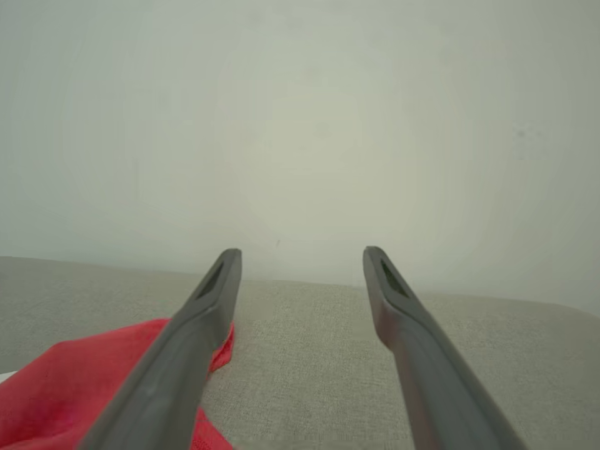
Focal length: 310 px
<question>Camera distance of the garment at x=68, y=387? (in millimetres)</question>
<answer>197 millimetres</answer>
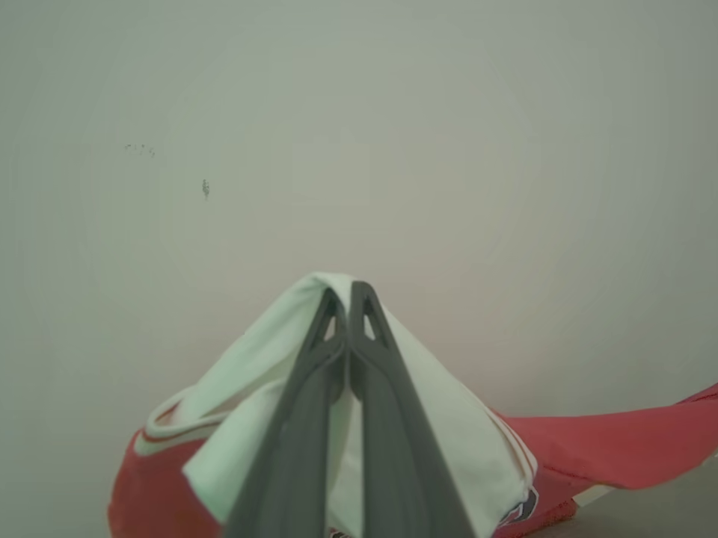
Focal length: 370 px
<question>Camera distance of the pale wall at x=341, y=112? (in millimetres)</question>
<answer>225 millimetres</answer>
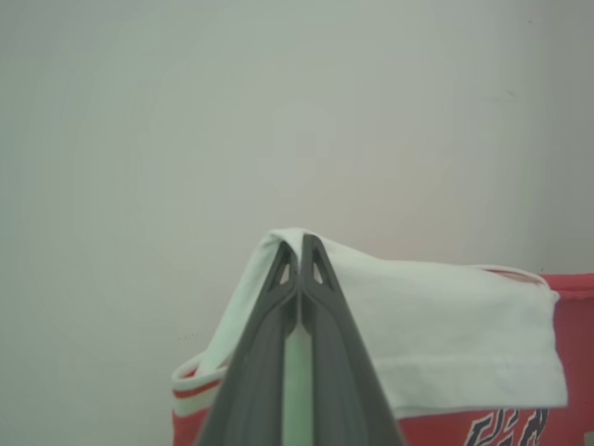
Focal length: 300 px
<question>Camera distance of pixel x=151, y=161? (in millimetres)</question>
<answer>276 millimetres</answer>
